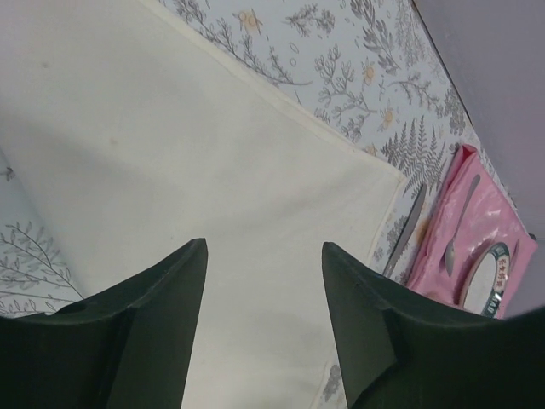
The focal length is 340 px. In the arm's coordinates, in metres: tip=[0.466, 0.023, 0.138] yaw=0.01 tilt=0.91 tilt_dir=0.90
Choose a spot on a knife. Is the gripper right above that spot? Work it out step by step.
Knife: pixel (413, 217)
Spot straight below the gripper: (163, 205)
Offset right in the picture ≈ 0.334 m
Offset up in the picture ≈ -0.059 m
Picture right, in the arm's axes = (cos(yaw), sin(yaw)) = (cos(0.01), sin(0.01)) = (1.000, 0.010)
Picture up, in the arm's axes = (-sin(yaw), cos(yaw)) = (-0.010, 1.000)
Move = offset right × picture right + offset up × picture up = 0.334 × (1.000, 0.010) + (-0.059) × (-0.010, 1.000) = (0.335, -0.056) m
Target = tip + move = (0.466, 0.023) + (0.335, -0.056) = (0.801, -0.033) m
Distance to move = √(0.335² + (-0.056)²) = 0.340 m
Lined up (within 0.02 m)? 0.340 ≥ 0.02, so no
